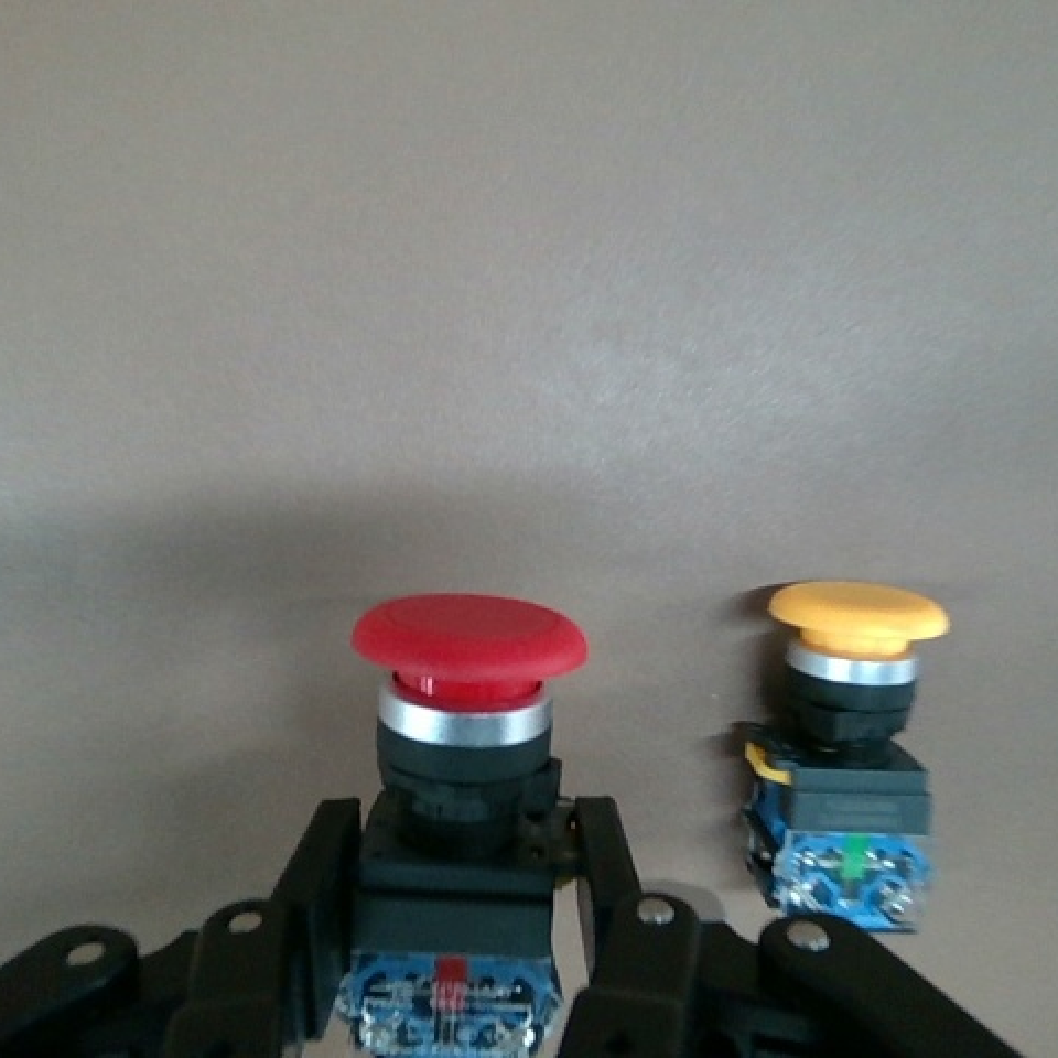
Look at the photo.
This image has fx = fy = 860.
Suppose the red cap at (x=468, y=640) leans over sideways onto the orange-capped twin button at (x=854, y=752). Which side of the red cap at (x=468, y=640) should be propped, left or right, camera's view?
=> right
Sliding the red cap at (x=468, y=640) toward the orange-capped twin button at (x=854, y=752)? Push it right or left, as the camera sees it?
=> right
